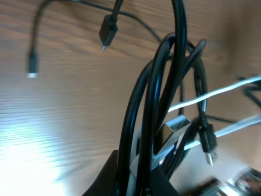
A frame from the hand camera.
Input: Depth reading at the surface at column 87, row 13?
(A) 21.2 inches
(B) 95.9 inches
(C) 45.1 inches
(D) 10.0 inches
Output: (D) 10.0 inches
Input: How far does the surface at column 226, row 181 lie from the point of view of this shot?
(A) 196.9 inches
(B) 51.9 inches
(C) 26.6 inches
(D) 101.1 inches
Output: (C) 26.6 inches
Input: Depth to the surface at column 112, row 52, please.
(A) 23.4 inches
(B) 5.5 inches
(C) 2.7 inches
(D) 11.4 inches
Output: (D) 11.4 inches
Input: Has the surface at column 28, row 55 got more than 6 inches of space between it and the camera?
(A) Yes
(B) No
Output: (A) Yes
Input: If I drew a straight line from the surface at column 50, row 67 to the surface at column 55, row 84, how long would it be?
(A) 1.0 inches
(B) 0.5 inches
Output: (A) 1.0 inches
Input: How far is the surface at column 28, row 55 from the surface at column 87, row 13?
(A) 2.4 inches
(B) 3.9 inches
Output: (B) 3.9 inches
